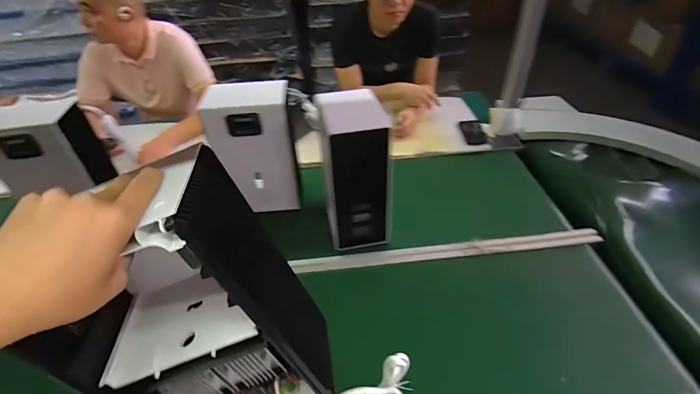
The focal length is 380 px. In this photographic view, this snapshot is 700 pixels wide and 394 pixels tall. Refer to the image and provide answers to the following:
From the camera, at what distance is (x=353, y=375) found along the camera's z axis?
97.8 centimetres

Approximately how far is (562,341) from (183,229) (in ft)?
2.738

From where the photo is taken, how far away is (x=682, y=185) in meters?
1.116

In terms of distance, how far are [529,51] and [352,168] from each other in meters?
0.673

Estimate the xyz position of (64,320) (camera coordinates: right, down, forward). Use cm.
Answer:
(-19.5, 8.4, 25.6)

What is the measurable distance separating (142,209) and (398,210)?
33.45 inches

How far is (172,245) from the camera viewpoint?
296 millimetres

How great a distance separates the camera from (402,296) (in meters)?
1.007

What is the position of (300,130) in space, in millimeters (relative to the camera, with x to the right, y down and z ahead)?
(-155, -209, 1180)

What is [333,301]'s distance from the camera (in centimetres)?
104.3

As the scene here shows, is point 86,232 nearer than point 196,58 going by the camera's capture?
Yes

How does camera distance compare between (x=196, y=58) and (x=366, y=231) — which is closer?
(x=366, y=231)

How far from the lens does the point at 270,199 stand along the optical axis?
108.7cm

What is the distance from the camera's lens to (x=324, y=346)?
528 mm

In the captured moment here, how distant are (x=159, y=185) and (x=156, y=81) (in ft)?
4.721

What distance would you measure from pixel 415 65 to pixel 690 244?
3.515ft

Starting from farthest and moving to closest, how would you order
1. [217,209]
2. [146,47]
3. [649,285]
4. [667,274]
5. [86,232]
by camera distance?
[146,47] → [667,274] → [649,285] → [217,209] → [86,232]

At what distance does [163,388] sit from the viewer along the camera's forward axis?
444 millimetres

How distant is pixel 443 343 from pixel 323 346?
516 millimetres

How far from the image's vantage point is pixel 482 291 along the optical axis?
93.2cm

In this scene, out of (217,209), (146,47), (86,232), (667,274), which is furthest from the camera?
(146,47)

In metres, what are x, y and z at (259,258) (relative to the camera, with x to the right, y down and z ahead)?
(-0.105, 0.072, 0.436)

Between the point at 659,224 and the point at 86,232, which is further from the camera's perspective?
the point at 659,224
